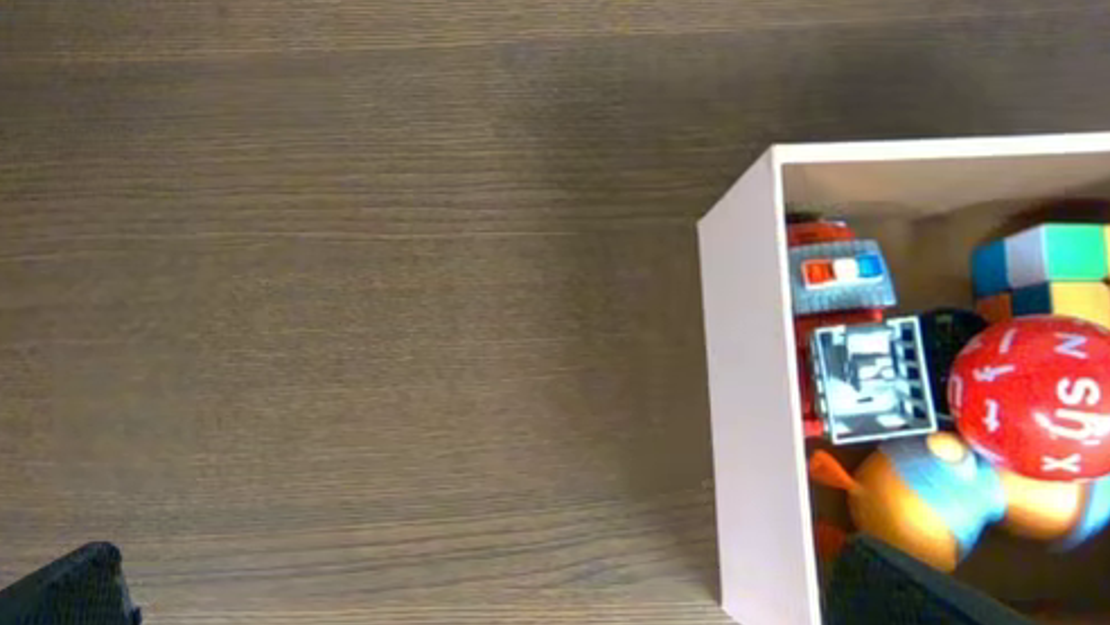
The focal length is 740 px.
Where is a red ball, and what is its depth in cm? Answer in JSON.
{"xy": [1054, 386], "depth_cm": 25.9}
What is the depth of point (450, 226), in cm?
37.2
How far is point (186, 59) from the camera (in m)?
0.392
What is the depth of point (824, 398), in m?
0.272
